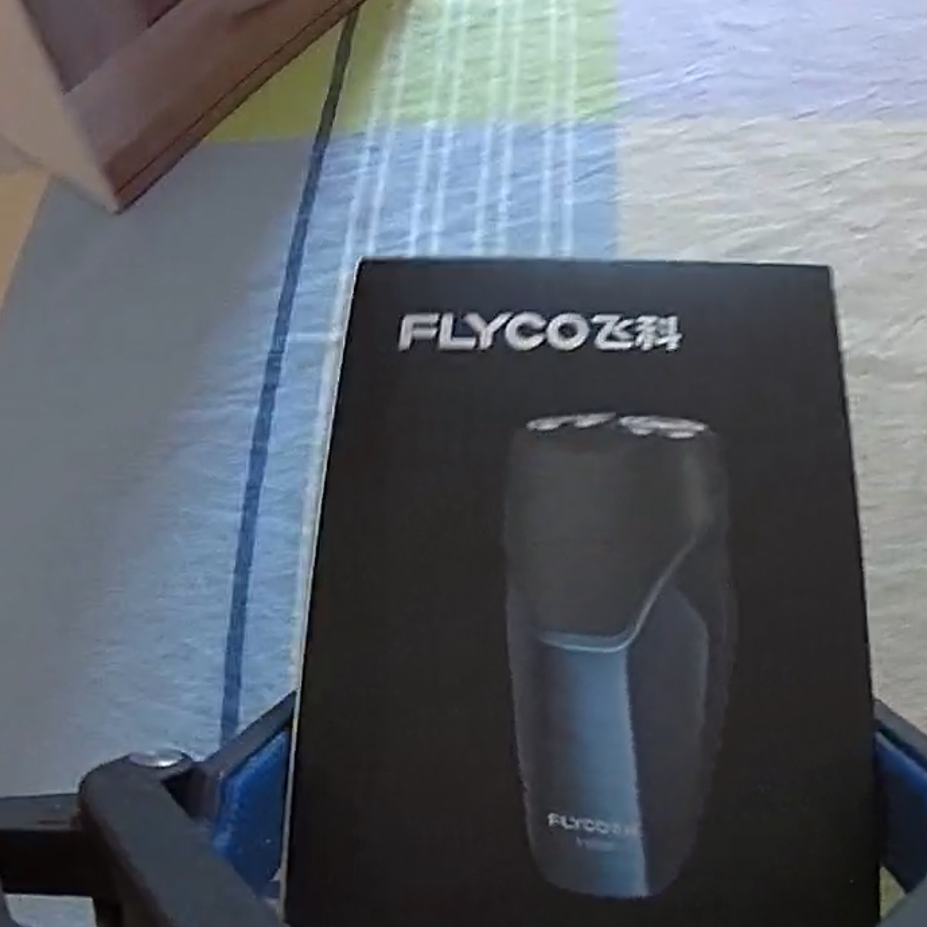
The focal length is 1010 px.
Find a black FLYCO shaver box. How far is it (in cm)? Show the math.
Position in the image: (583, 712)
Edge pixels: (308, 625), (864, 625)
Apparent size = 864 - 308 = 556 px
True size ~ 6.9 cm
Distance from the camera = focal length * true size / apparent size = 1010 * 6.9 / 556 = 12.5 cm
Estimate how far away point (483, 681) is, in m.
0.12
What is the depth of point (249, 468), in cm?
19.2
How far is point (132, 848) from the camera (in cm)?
7.8
